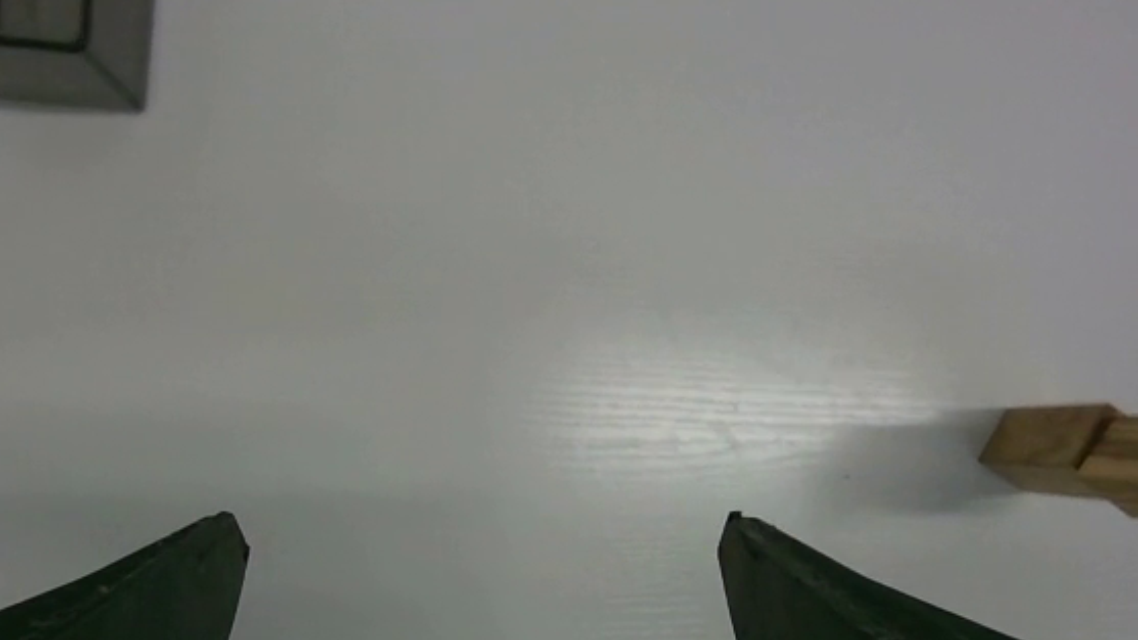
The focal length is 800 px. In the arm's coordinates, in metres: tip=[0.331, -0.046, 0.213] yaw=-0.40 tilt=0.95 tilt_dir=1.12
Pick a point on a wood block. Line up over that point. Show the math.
Wood block: at (1040, 446)
Spot straight below the gripper: (464, 508)
Gap right in the picture ~ 0.241 m
Gap up in the picture ~ 0.023 m
Picture right, in the arm's axes = (cos(yaw), sin(yaw)) = (cos(-0.40), sin(-0.40)) = (0.921, -0.389)
Picture up, in the arm's axes = (-sin(yaw), cos(yaw)) = (0.389, 0.921)
Move = gap right * picture right + gap up * picture up = 0.241 * (0.921, -0.389) + 0.023 * (0.389, 0.921) = (0.231, -0.073) m
Goal = tip + move = (0.331, -0.046) + (0.231, -0.073) = (0.562, -0.119) m
Distance to move = sqrt(0.231**2 + (-0.073)**2) = 0.242 m
Lined up already (within 0.02 m)? 0.242 >= 0.02, so no
